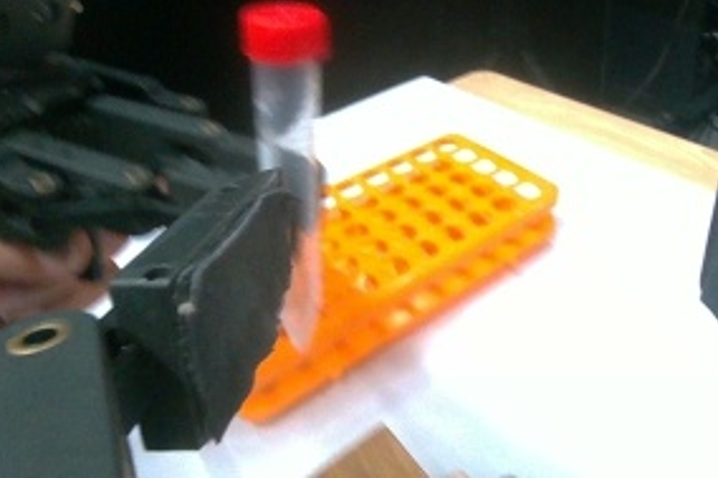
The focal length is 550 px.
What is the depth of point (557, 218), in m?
0.424
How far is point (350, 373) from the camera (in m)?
0.320
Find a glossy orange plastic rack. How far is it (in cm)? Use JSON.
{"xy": [436, 218], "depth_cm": 36.7}
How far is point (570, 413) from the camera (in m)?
0.288
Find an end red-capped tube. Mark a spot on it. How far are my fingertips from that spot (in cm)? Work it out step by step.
Where the fingertips would meet: at (484, 216), depth: about 11.2 cm
End red-capped tube: at (284, 26), depth: about 14.0 cm
Forward = object depth - fingertip depth = 14.0 - 11.2 = 2.8 cm
Right of the fingertips: about -4.9 cm
Down from the fingertips: about -4.6 cm
Straight-line distance = sqrt(forward^2 + right^2 + down^2) = sqrt(2.8^2 + (-4.9)^2 + (-4.6)^2) = 7.3 cm
